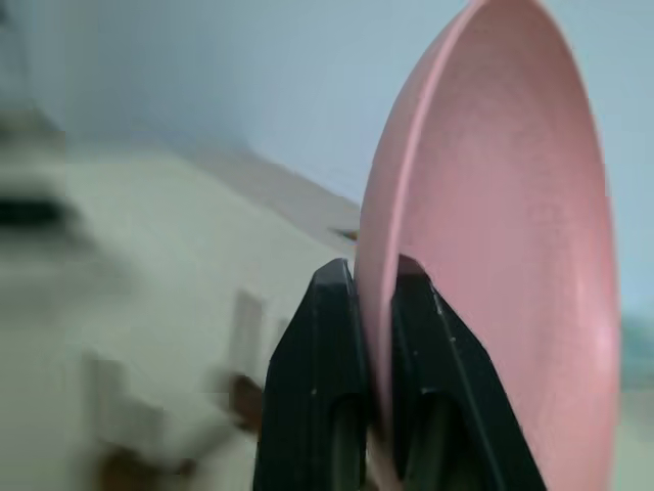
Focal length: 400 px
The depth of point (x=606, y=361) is 19.1 centimetres.
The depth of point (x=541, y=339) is 18.2 centimetres.
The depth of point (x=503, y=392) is 6.1 centimetres.
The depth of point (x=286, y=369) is 6.1 centimetres.
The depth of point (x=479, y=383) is 6.1 centimetres.
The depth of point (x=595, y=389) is 18.6 centimetres.
